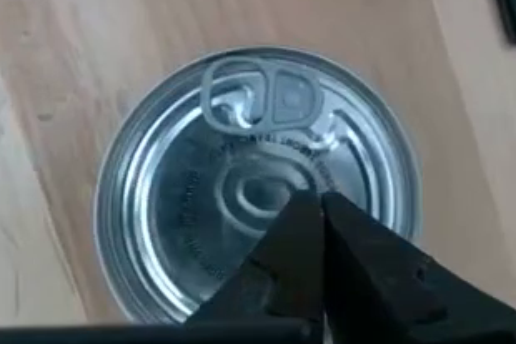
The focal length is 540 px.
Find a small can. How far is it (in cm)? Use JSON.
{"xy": [257, 203], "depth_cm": 13.9}
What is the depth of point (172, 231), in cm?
13.5
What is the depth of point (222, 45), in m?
0.175
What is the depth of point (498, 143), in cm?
19.2
